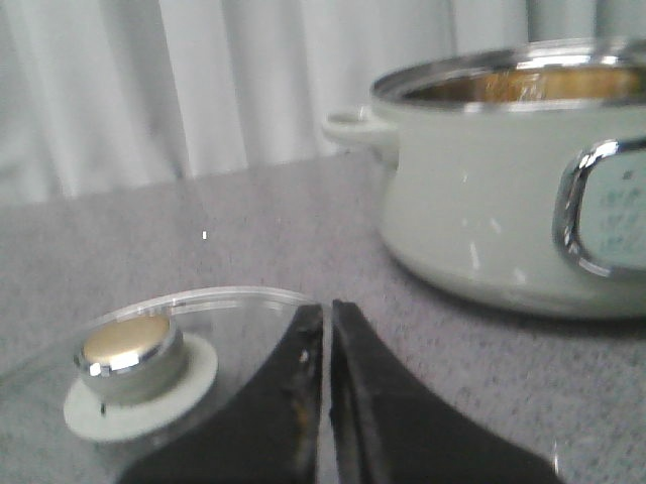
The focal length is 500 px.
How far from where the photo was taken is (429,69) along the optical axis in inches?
16.52

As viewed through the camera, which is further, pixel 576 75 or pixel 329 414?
pixel 576 75

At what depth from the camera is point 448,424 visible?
0.213 ft

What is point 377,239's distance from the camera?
1.449 feet

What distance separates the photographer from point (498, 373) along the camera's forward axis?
10.72 inches

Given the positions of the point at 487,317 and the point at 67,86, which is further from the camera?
the point at 67,86

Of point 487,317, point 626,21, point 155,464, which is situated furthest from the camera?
point 626,21

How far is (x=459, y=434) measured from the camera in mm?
62

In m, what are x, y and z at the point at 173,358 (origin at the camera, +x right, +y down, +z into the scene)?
(-0.070, 0.064, 0.234)

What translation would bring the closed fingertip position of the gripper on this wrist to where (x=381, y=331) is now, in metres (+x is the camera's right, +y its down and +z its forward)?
(0.037, 0.037, 0.202)

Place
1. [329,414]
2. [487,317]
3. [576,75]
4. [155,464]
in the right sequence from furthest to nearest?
[576,75] → [487,317] → [329,414] → [155,464]

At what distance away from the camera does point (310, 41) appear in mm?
646

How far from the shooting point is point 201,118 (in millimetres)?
657

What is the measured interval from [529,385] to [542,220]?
87mm

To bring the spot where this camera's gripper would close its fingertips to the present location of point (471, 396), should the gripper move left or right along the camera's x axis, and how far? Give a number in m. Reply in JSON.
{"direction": "right", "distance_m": 0.077}

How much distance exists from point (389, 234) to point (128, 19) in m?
0.463

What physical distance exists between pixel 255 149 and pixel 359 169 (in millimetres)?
158

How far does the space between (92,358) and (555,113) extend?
0.237m

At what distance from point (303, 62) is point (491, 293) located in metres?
0.469

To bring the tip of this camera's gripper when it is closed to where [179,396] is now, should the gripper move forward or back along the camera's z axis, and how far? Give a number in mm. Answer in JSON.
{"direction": "forward", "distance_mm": 118}

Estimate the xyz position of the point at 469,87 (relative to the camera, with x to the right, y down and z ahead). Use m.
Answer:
(0.123, -0.114, 0.421)

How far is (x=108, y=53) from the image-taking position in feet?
2.004

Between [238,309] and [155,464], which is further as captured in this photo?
[238,309]

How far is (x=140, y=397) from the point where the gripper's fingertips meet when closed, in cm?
14.6

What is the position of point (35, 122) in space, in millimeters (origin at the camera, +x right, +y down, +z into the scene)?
(-381, -132, 665)

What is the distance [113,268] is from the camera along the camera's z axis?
455 mm

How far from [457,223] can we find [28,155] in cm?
62.1
